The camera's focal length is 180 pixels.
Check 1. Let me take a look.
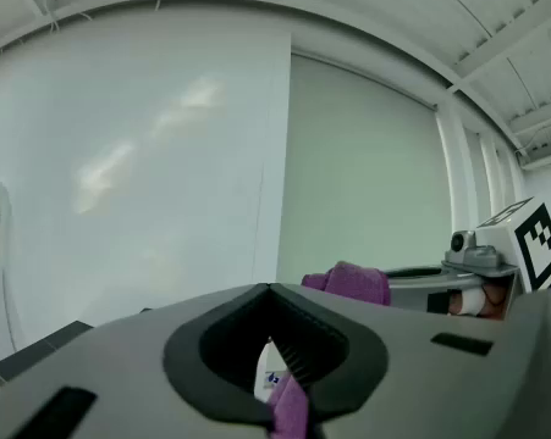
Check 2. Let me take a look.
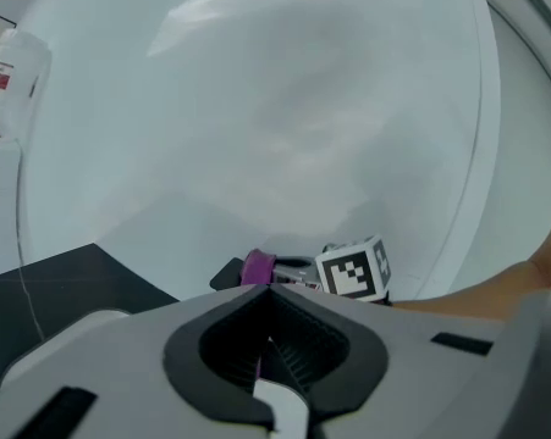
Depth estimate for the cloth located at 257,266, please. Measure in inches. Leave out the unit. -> 11.3
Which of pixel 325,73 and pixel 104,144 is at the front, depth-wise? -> pixel 325,73
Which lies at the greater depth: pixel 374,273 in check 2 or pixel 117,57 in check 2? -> pixel 117,57 in check 2
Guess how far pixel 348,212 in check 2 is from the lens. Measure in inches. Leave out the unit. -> 13.3
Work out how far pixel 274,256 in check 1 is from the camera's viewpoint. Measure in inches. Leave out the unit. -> 30.7
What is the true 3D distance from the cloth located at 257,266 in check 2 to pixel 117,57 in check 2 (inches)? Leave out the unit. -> 25.1
